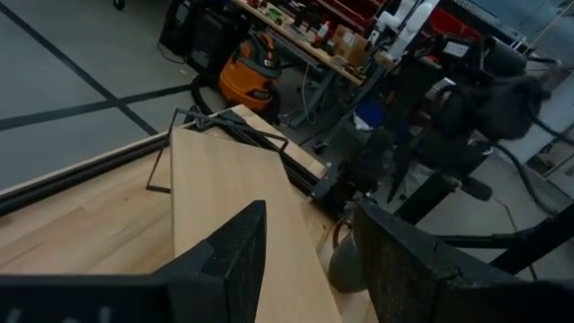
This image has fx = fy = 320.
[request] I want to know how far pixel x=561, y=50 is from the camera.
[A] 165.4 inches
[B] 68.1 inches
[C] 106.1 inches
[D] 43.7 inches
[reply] A
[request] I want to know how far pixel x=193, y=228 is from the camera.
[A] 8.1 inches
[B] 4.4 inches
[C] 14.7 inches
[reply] C
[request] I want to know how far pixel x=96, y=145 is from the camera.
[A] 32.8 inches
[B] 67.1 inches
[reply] B
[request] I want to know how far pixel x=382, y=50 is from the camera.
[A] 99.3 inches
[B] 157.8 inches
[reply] A
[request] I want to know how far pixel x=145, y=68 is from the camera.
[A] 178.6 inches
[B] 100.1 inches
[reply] B
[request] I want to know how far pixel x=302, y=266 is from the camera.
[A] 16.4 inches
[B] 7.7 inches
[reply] A
